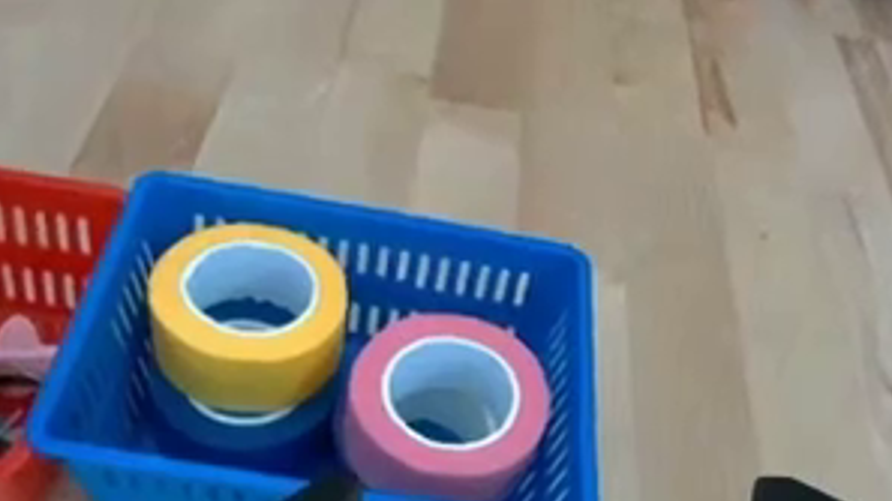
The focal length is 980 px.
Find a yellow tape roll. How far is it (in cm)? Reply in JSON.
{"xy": [250, 367], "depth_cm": 29.0}
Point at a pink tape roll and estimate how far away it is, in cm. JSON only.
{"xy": [449, 403], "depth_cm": 31.1}
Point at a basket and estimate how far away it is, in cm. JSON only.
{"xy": [430, 265], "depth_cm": 33.9}
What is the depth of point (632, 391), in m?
0.373
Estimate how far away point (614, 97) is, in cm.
50.4
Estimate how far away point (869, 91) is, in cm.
55.3
